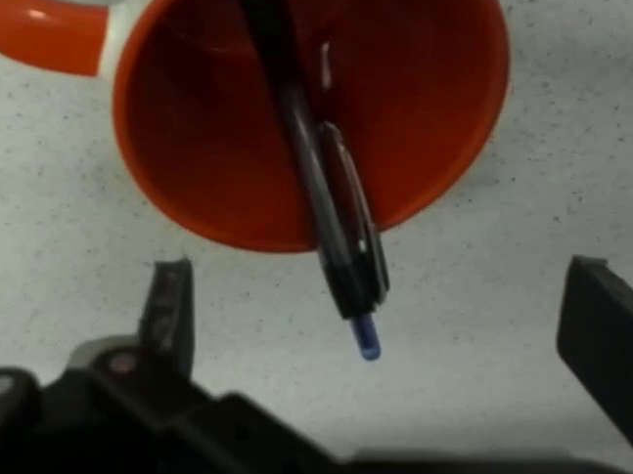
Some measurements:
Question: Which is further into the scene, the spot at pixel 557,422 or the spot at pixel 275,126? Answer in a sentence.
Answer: Checking the spot at pixel 557,422 against the spot at pixel 275,126, the farther from the camera turns out to be the spot at pixel 557,422.

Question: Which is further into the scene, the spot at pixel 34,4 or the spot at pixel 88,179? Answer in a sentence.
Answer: Checking the spot at pixel 34,4 against the spot at pixel 88,179, the farther from the camera turns out to be the spot at pixel 88,179.

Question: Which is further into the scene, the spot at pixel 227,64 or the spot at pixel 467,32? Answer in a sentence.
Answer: Checking the spot at pixel 227,64 against the spot at pixel 467,32, the farther from the camera turns out to be the spot at pixel 227,64.

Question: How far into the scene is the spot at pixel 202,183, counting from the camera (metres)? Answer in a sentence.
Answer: The z-distance from the camera to the spot at pixel 202,183 is 0.165 meters.

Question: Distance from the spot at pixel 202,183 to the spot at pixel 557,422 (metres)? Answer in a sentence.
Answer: A straight line from the spot at pixel 557,422 to the spot at pixel 202,183 would be 0.380 meters long.

